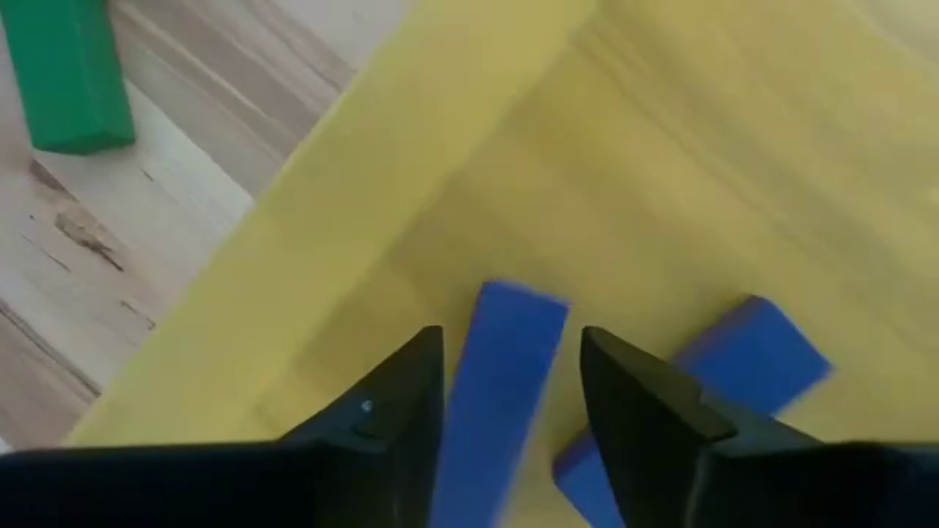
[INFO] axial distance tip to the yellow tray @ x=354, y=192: 5.8cm
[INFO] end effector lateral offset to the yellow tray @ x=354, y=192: left by 5.2cm
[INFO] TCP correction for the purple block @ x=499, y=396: left by 0.6cm / down by 1.4cm
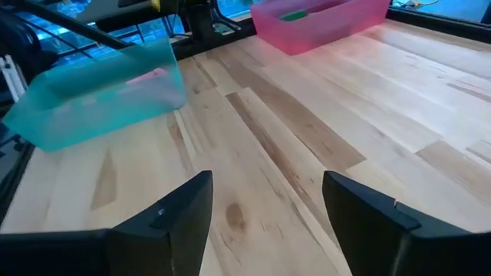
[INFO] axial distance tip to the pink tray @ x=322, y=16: 41.1cm
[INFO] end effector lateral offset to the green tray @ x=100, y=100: left by 23.2cm
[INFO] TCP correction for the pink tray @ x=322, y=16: right by 12.0cm / up by 10.5cm
